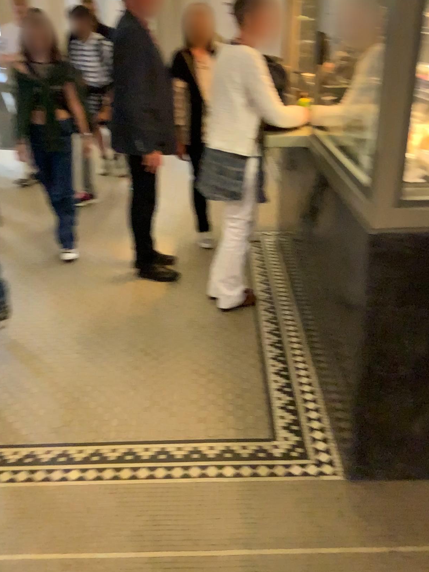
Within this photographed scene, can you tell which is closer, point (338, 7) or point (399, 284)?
point (399, 284)

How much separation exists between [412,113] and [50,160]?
2689 millimetres

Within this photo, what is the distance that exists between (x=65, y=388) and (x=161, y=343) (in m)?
0.55

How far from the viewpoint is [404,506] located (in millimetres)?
1898

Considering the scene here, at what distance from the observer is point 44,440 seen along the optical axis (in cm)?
223

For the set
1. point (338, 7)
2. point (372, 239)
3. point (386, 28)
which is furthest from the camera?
point (338, 7)

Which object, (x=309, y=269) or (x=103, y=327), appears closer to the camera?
(x=309, y=269)

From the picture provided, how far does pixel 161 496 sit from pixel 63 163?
8.72 ft

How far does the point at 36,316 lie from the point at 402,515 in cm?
216

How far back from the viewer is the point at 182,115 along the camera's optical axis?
3632 millimetres

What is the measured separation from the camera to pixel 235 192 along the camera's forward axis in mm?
2807

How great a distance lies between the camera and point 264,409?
2.38 meters

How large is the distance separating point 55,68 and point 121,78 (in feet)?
3.26

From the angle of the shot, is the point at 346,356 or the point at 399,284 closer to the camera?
the point at 399,284

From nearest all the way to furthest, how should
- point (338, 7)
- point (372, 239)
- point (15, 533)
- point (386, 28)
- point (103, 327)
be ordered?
point (386, 28), point (372, 239), point (15, 533), point (338, 7), point (103, 327)

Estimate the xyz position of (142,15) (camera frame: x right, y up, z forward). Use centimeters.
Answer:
(-40, 151, 311)

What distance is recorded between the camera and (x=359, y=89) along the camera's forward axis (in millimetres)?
2634

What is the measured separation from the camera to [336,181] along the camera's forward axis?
6.37 ft

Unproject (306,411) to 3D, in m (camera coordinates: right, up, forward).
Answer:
(0.38, -0.52, 2.34)

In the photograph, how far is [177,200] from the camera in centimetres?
471

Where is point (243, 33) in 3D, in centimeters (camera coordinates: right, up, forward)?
(13, 117, 259)

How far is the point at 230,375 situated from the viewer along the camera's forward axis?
2.62 m

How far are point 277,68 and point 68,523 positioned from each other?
7.30 ft
